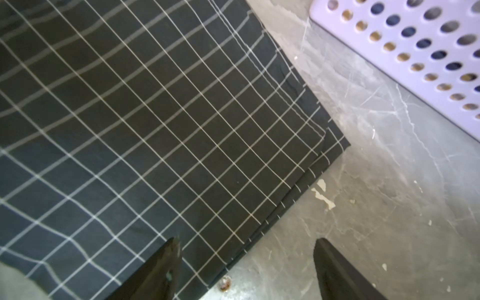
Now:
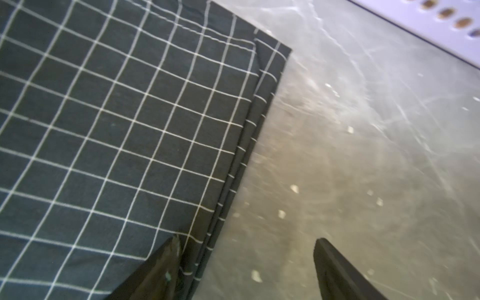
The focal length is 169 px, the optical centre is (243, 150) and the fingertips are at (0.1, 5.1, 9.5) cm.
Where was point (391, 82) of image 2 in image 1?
[464, 185]
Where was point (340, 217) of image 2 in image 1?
[417, 297]
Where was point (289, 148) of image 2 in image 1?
[382, 231]
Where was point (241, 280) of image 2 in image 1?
out of view
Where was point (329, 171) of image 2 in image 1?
[411, 256]
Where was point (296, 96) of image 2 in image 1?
[391, 188]
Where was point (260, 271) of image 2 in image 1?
out of view
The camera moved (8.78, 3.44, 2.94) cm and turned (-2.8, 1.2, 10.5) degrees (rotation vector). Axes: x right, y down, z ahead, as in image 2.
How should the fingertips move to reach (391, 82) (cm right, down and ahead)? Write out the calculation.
In image 1: (464, 185)
Lens distortion: small
Without the rotation = (464, 185) rotated by (2.8, -1.2, -10.5) degrees = (456, 137)
Shift in x = 456 - 391 = 65 px
Pixels from centre = 456 - 243 = 213 px
Depth = (focal length * move right - pixels from centre * move ahead) / shift = (169 * 8.78 - 213 * 2.94) / 65 = (1483.82 - 626.22) / 65 = 857.6 / 65 = 13.2 cm
Right of the camera ~ 11.6 cm
Down from the camera ~ -5.0 cm
Offset = (right, down, depth) - fingertips = (11.6, -5.0, 13.2) - (0.1, 5.1, 9.5) = (11.5, -10.1, 3.7) cm
Is that point where the fingertips would close? no
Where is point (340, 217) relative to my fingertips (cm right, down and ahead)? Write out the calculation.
In image 1: (417, 297)
Lens distortion: small
Without the rotation = (417, 297) rotated by (2.8, -1.2, -10.5) degrees = (426, 249)
Shift in x = 426 - 340 = 86 px
Pixels from centre = 426 - 243 = 183 px
Depth = (focal length * move right - pixels from centre * move ahead) / shift = (169 * 8.78 - 183 * 2.94) / 86 = (1483.82 - 538.02) / 86 = 945.8 / 86 = 11.0 cm
Right of the camera ~ 6.4 cm
Down from the camera ~ 4.1 cm
Offset = (right, down, depth) - fingertips = (6.4, 4.1, 11.0) - (0.1, 5.1, 9.5) = (6.3, -1.0, 1.5) cm
Is that point where the fingertips would close? no
